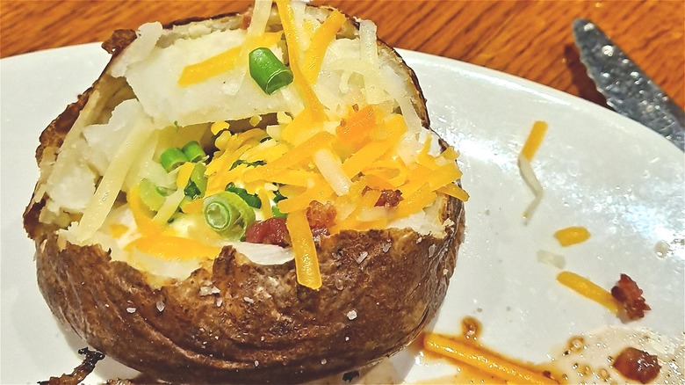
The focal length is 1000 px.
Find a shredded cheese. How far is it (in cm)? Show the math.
Position in the image: (112, 182)
Edges: (78, 242), (146, 121)
Apparent span = sqrt((146 - 78)^2 + (242 - 121)^2) = 139 px
Real span ≈ 2.9 cm
Depth = focal length * real span / apparent span = 1000 * 2.9 / 139 = 20.9 cm
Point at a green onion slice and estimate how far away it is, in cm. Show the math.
Position in the image: (227, 214)
Edges: (205, 199), (248, 226)
Apparent span = sqrt((248 - 205)^2 + (226 - 199)^2) = 51 px
Real span ≈ 1.1 cm
Depth = focal length * real span / apparent span = 1000 * 1.1 / 51 = 21.6 cm
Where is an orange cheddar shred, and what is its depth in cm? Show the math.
Position in the image: (225, 60)
Edges: (178, 83), (280, 32)
Apparent span = sqrt((280 - 178)^2 + (83 - 32)^2) = 114 px
Real span ≈ 2.5 cm
Depth = focal length * real span / apparent span = 1000 * 2.5 / 114 = 21.9 cm
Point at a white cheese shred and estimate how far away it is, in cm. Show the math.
Position in the image: (531, 185)
Edges: (524, 156), (532, 215)
Apparent span = sqrt((532 - 524)^2 + (215 - 156)^2) = 60 px
Real span ≈ 1.6 cm
Depth = focal length * real span / apparent span = 1000 * 1.6 / 60 = 26.7 cm
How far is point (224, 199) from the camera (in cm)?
20.6
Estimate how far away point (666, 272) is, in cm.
25.4
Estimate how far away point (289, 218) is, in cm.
19.9
